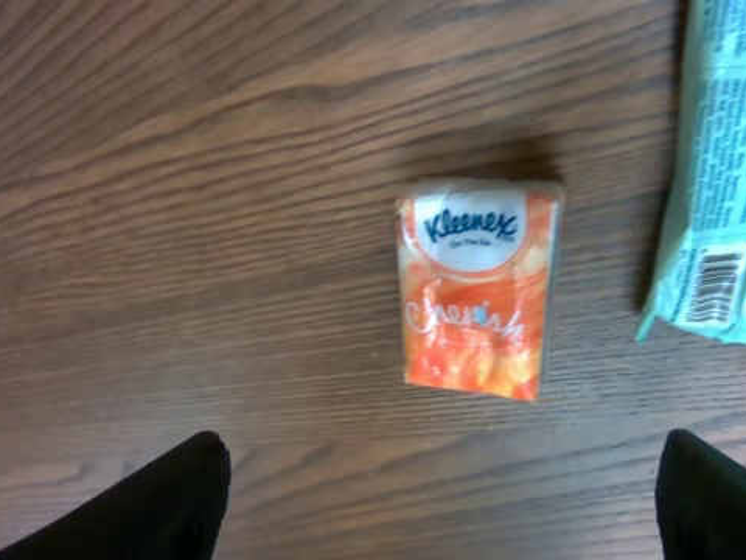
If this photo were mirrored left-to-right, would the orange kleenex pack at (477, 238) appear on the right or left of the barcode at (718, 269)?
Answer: Right
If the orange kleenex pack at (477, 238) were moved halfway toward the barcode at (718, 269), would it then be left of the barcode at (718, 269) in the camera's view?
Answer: Yes
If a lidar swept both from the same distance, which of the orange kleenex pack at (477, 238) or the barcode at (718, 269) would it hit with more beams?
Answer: The orange kleenex pack
